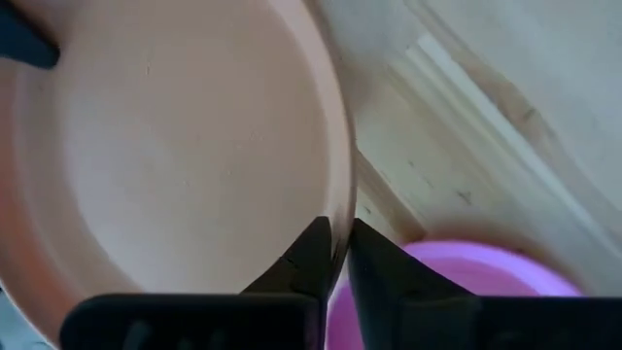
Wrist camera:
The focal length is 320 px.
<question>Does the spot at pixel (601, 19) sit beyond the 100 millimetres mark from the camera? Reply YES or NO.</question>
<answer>YES</answer>
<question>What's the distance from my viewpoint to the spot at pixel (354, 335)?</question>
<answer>about 265 millimetres</answer>
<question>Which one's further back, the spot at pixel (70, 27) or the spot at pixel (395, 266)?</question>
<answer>the spot at pixel (70, 27)</answer>
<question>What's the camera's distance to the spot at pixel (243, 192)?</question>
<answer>about 123 millimetres</answer>
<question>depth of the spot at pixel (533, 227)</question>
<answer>about 210 millimetres</answer>
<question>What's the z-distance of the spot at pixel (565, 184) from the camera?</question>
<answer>about 198 millimetres</answer>
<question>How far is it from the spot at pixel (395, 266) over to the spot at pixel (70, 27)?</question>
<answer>about 155 millimetres</answer>
